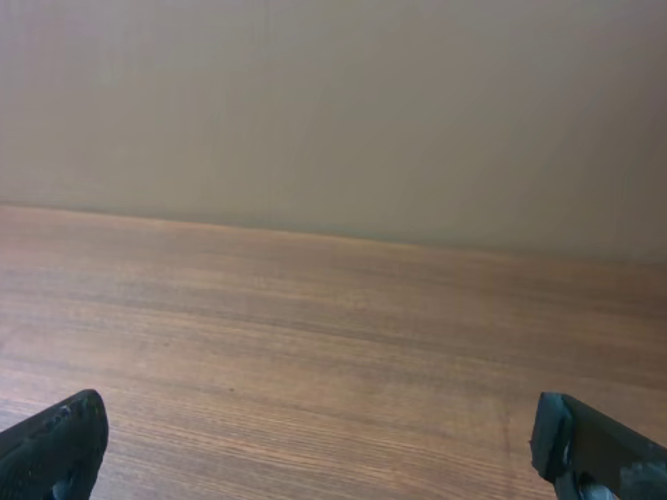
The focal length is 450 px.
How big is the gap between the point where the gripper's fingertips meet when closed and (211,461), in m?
0.245

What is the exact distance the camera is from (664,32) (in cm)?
49.4

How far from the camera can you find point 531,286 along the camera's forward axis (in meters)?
0.528

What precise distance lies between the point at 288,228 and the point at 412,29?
312mm

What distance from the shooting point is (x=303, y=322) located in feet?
1.477

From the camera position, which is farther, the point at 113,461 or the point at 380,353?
the point at 380,353

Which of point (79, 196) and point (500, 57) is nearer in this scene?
point (500, 57)

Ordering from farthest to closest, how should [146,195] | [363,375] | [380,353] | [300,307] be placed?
[146,195] > [300,307] > [380,353] > [363,375]

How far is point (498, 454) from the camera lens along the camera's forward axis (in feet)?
1.023

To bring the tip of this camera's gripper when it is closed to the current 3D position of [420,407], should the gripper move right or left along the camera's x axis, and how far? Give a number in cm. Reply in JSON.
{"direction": "right", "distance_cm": 6.9}

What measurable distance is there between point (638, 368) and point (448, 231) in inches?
11.39

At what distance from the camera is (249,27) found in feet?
1.837

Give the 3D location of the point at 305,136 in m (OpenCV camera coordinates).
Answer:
(-0.039, -0.153, 0.609)

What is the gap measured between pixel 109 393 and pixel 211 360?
0.275 feet

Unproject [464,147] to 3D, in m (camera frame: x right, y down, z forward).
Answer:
(0.169, -0.131, 0.581)

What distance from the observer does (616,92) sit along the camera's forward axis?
1.726ft

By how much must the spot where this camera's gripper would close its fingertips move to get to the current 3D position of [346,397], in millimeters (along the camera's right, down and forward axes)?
(12, 83, 263)

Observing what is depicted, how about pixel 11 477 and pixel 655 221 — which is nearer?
pixel 11 477

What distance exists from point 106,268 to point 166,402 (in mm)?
259

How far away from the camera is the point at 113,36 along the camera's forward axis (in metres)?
0.594

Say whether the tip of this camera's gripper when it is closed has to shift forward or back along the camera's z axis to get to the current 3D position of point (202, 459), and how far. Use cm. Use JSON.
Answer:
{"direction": "forward", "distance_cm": 20.6}

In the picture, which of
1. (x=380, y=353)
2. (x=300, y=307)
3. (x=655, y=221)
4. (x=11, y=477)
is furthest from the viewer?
(x=655, y=221)

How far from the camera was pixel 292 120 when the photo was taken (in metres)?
0.603

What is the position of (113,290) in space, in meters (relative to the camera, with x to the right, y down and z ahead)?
(-0.243, 0.045, 0.493)

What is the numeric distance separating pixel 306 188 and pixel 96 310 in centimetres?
31.3

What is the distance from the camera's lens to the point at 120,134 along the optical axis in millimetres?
654

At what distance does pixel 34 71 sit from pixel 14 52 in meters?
0.035
